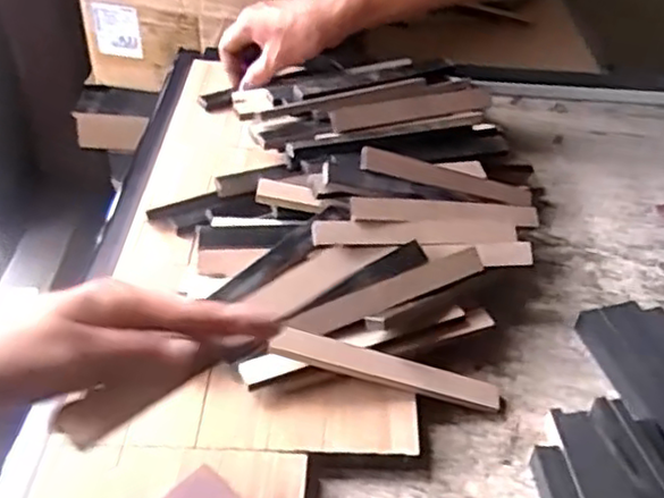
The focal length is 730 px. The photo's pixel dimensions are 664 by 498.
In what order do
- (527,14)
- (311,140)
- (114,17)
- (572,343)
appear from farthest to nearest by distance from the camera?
(527,14), (114,17), (311,140), (572,343)

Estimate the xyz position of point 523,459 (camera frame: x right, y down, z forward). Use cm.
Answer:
(13.8, 15.1, 50.7)

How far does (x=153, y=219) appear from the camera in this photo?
0.654 metres

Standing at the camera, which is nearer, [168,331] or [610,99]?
[168,331]

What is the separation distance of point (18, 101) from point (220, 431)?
53.79 inches

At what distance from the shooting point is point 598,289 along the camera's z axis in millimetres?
638

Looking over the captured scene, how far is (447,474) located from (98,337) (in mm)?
275

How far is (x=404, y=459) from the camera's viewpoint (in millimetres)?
499

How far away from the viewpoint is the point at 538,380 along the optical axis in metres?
0.561

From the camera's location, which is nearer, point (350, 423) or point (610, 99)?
point (350, 423)

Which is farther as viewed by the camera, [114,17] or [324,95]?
[114,17]

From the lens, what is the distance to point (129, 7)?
124.6 cm

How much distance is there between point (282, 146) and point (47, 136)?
1.159 m

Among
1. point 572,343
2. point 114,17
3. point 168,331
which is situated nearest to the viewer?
point 168,331

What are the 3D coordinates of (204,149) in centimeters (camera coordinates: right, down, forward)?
(-15.8, -12.5, 93.9)

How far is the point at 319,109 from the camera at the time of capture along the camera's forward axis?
0.693 m

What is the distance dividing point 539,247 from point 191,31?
805 millimetres

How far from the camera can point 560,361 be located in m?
0.577

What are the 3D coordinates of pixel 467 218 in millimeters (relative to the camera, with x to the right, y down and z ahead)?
(116, -26, 615)

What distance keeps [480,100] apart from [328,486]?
1.368ft

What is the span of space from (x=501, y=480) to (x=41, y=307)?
0.325 m

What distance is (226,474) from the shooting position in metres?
0.477

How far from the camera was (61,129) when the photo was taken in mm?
1667
